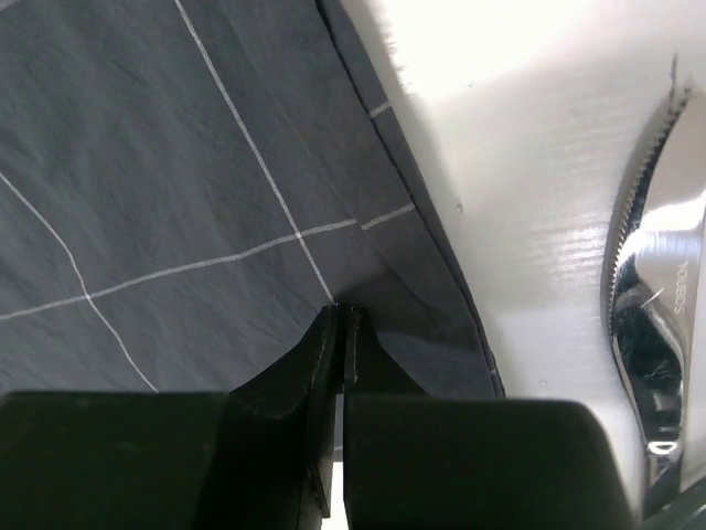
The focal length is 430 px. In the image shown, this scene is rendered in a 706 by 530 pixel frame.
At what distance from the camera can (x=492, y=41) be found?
101 mm

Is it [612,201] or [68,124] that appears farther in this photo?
[68,124]

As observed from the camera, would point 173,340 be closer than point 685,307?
No

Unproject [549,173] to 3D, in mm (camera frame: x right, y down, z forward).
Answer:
(49, -23, 112)

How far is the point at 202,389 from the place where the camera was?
0.596 ft

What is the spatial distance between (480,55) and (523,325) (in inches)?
3.12

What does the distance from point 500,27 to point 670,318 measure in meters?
0.093

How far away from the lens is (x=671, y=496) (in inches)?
5.99

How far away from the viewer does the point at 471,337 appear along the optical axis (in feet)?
0.448

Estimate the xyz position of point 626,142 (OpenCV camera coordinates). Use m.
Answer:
(0.064, -0.029, 0.105)

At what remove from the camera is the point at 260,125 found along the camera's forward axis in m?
0.121

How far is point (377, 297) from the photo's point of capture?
5.42 inches

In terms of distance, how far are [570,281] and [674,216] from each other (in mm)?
30

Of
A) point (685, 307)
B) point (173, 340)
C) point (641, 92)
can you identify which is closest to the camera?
point (641, 92)

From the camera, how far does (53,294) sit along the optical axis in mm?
175

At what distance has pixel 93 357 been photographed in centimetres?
18.9

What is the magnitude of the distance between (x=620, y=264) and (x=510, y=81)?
59 mm

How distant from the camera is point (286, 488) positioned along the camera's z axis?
0.060 meters

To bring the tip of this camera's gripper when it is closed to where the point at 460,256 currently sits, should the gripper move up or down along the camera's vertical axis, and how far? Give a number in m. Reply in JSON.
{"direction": "up", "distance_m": 0.021}

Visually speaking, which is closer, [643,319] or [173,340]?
[643,319]

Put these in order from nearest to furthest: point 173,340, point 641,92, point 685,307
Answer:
point 641,92
point 685,307
point 173,340

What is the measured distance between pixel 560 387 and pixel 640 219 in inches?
2.41

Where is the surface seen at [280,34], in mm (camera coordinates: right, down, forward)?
(-20, -55, 105)

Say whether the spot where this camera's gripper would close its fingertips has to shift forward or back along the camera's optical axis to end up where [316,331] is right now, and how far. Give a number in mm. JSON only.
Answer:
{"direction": "back", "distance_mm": 32}

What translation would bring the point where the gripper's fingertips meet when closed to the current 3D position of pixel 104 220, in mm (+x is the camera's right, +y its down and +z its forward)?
(-85, -34, 1)

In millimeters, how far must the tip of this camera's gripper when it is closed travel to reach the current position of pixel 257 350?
39

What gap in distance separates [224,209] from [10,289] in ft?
0.376
